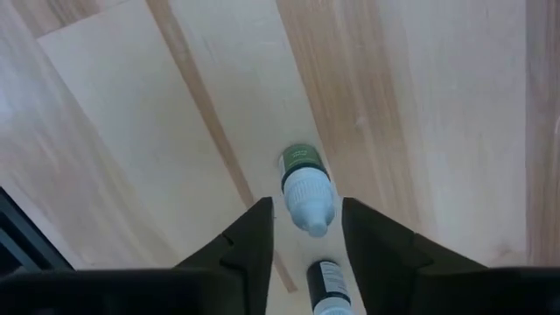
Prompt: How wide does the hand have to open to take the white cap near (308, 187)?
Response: About 1.7 centimeters

